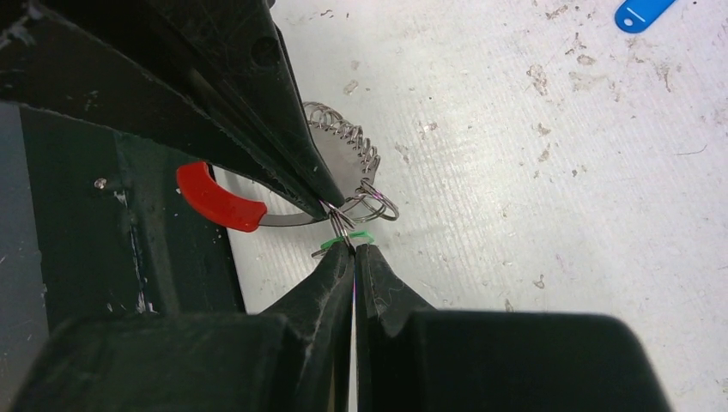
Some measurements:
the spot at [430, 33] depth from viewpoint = 255 mm
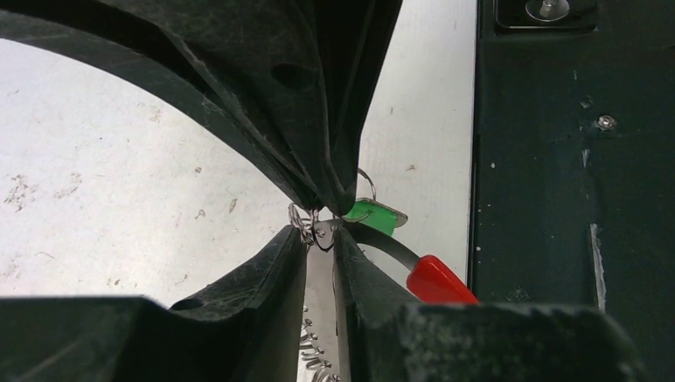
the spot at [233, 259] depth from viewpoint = 244 mm
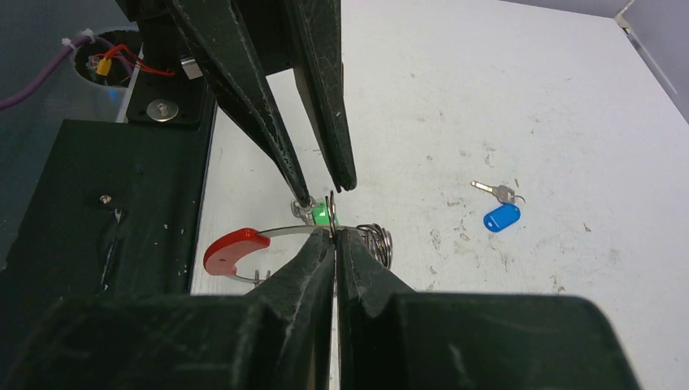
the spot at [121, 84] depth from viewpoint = 373 mm
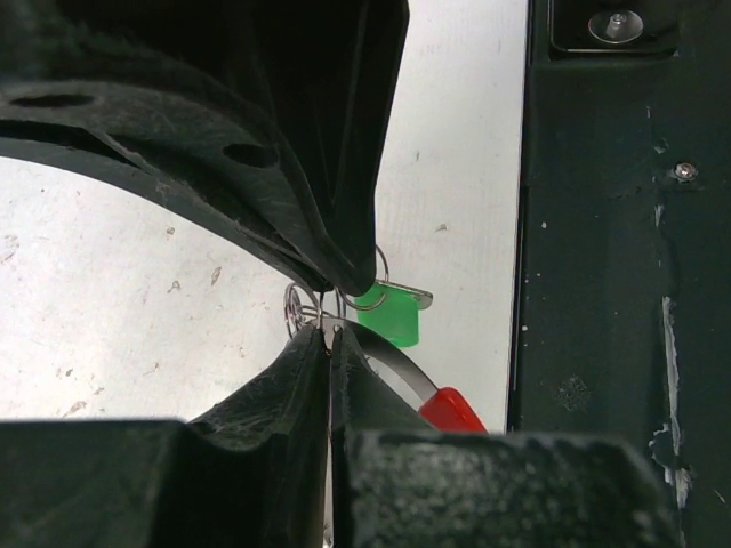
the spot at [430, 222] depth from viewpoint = 266 mm
